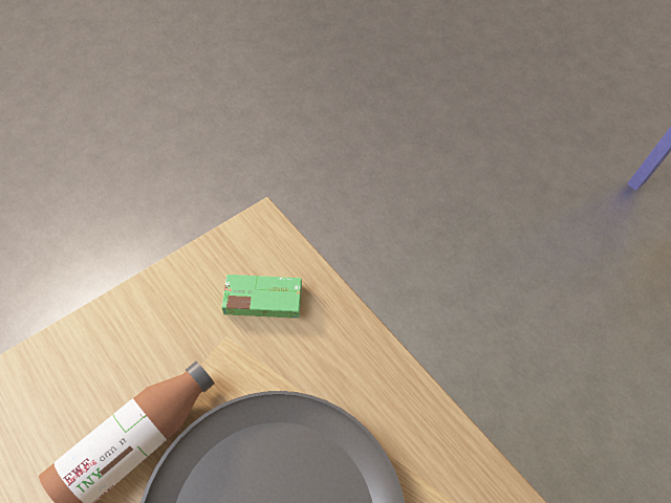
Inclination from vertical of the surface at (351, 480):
90 deg
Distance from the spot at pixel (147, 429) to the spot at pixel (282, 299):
7 inches
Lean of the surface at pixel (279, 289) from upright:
90 deg
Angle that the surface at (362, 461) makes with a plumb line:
64 deg
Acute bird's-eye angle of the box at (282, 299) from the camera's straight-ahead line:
89 deg
